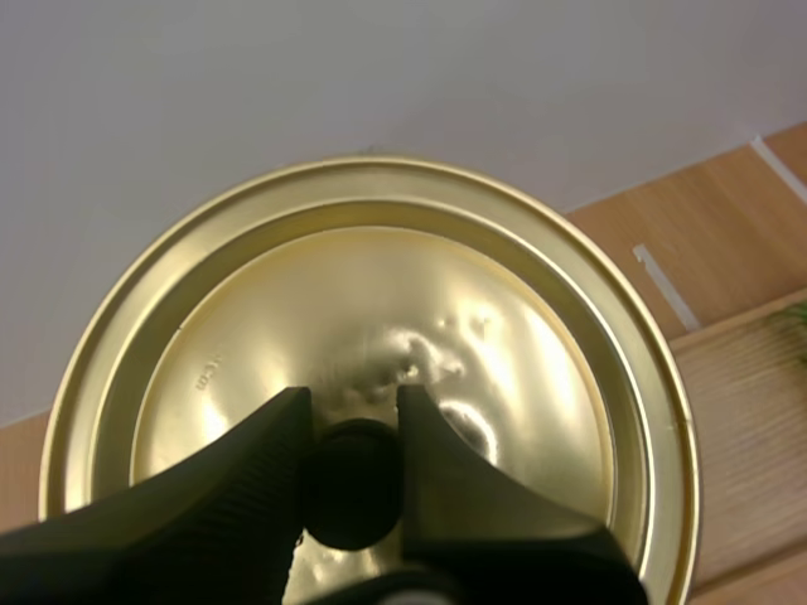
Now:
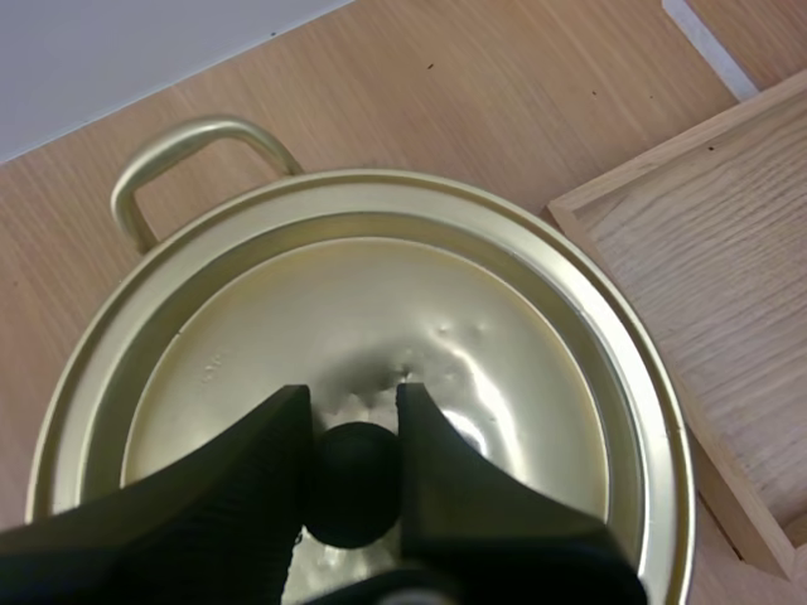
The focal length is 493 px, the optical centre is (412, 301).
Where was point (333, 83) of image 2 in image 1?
hidden
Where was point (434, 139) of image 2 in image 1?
hidden
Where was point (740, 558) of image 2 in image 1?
out of view
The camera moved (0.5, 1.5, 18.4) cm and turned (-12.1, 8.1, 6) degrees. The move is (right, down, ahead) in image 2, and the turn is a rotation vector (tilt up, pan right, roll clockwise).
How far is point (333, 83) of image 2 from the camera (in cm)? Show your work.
In image 1: hidden, so can't triangulate
Depth ≈ 24.1 cm
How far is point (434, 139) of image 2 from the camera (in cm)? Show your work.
In image 1: hidden, so can't triangulate
Depth ≈ 23.4 cm
